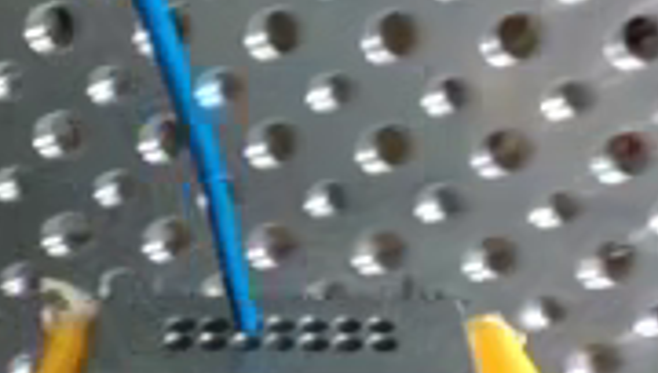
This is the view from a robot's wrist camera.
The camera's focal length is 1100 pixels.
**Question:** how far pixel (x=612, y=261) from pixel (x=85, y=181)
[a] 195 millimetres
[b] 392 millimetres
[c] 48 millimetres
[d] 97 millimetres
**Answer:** [d]

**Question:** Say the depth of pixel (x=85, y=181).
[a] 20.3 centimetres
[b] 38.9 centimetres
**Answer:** [a]

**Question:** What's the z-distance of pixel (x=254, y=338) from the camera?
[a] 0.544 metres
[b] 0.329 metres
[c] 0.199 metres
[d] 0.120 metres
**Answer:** [d]

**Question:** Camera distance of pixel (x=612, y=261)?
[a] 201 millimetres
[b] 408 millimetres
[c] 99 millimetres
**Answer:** [a]

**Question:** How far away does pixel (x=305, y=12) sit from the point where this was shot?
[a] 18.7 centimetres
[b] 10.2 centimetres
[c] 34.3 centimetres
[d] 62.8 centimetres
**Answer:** [a]

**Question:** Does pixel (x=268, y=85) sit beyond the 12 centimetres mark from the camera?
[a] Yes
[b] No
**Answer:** [a]

